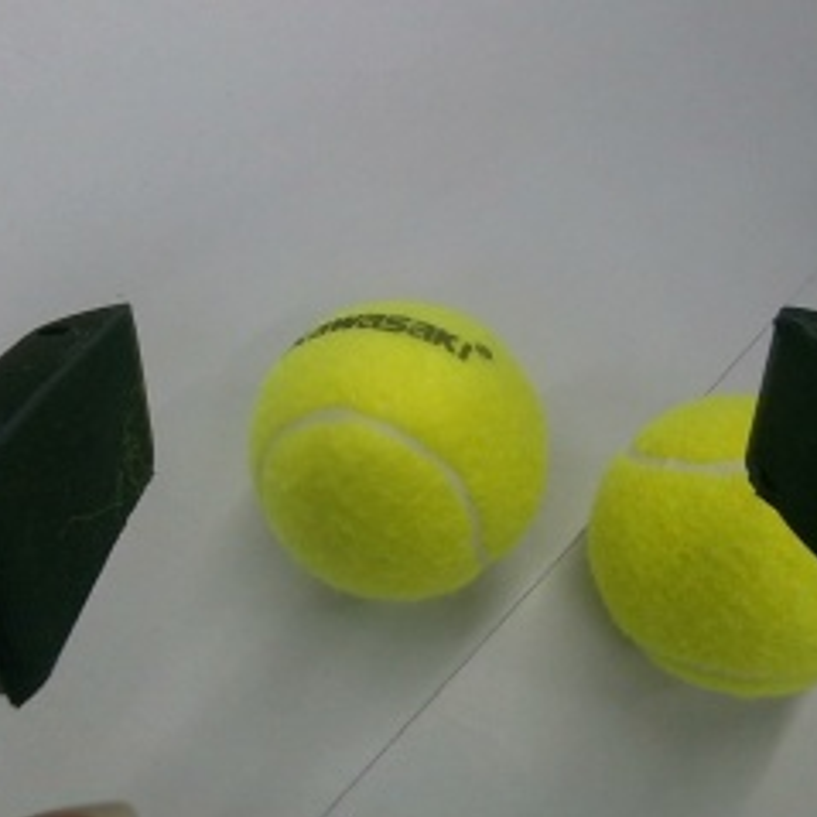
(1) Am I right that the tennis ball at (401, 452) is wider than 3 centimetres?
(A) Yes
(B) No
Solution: (A) Yes
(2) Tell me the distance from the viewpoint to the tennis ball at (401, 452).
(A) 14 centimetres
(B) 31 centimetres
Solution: (A) 14 centimetres
